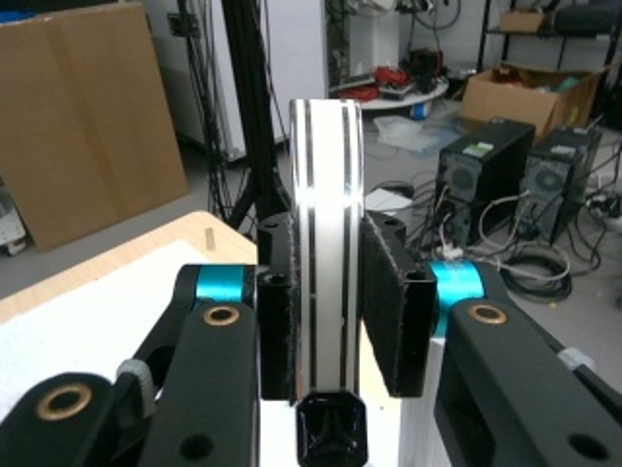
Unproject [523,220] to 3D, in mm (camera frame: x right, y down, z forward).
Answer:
(776, -47, 1594)

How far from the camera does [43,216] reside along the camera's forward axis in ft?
5.94

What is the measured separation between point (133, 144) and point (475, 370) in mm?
2090

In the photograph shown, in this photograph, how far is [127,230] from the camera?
1.98m

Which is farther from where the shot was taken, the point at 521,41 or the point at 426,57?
the point at 426,57

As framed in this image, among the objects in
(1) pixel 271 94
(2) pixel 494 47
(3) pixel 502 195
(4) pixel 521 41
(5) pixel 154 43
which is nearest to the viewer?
(1) pixel 271 94

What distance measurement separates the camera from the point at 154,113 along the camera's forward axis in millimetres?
1925

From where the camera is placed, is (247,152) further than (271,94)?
Yes

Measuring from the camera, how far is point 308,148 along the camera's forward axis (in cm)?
9.5

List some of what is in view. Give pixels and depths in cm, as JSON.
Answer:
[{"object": "cardboard sheet", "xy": [37, 107], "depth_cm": 161.8}]

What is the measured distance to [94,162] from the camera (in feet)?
6.05

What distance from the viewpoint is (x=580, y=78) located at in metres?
2.13

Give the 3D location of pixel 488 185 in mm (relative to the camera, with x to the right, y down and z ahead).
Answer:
(624, -168, 1529)

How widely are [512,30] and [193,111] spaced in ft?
6.30

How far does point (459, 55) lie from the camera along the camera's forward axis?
10.207 feet

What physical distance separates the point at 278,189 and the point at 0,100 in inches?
44.31

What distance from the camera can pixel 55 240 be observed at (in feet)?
6.18

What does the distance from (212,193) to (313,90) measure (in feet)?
4.77
